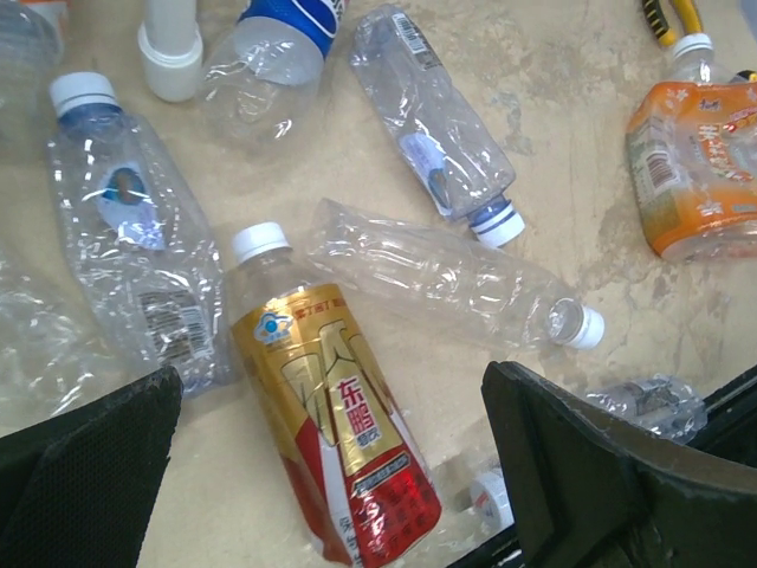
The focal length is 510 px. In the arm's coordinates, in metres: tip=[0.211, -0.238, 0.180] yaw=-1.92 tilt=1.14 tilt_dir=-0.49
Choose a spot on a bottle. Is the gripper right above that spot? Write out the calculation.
Bottle: pixel (355, 466)
Where the gripper would land: (284, 395)
Gap right in the picture: about 0.034 m
Gap up in the picture: about -0.033 m
Picture right, in the arm's axes = (cos(yaw), sin(yaw)) = (cos(-1.92), sin(-1.92)) = (-0.342, -0.940)
Picture up, in the arm's axes = (-sin(yaw), cos(yaw)) = (0.940, -0.342)
Move = gap right * picture right + gap up * picture up = 0.034 * (-0.342, -0.940) + (-0.033) * (0.940, -0.342) = (-0.043, -0.021) m
New position = tip + move = (0.211, -0.238) + (-0.043, -0.021) = (0.168, -0.259) m
Length of the move = sqrt((-0.043)^2 + (-0.021)^2) = 0.048 m
Lined up (within 0.02 m)? 0.048 >= 0.02, so no
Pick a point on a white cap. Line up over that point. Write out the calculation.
White cap: pixel (258, 239)
Where the gripper would land: (284, 395)
Gap right in the picture: about -0.016 m
Gap up in the picture: about 0.082 m
Picture right, in the arm's axes = (cos(yaw), sin(yaw)) = (cos(-1.92), sin(-1.92)) = (-0.342, -0.940)
Picture up, in the arm's axes = (-sin(yaw), cos(yaw)) = (0.940, -0.342)
Move = gap right * picture right + gap up * picture up = -0.016 * (-0.342, -0.940) + 0.082 * (0.940, -0.342) = (0.083, -0.013) m
New position = tip + move = (0.211, -0.238) + (0.083, -0.013) = (0.294, -0.251) m
Length of the move = sqrt(0.083^2 + (-0.013)^2) = 0.084 m
Already lined up (within 0.02 m)? 0.084 >= 0.02, so no
